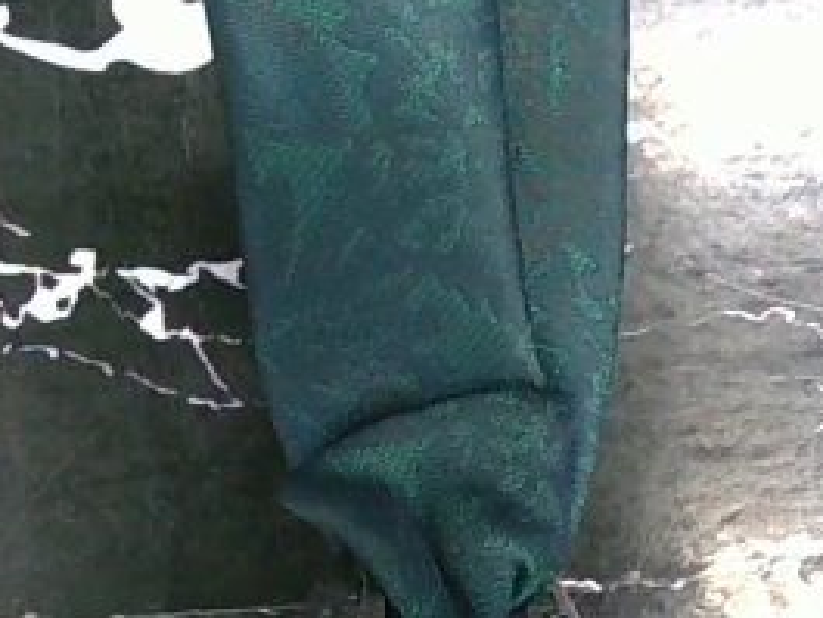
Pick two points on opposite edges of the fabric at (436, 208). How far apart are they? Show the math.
Actual size ~ 4.3 cm
Opposite edges: (240, 208), (622, 208)
Size in the image = 622 - 240 = 382 px
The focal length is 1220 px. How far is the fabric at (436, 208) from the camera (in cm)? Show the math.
Depth = focal length * actual size / size in the image = 1220 * 4.3 / 382 = 13.7 cm
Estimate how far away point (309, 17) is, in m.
0.130
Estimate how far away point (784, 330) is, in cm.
14.6
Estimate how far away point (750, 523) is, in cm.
15.1
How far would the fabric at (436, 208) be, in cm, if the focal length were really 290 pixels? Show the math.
Depth = focal length * actual size / size in the image = 290 * 4.3 / 382 = 3.3 cm
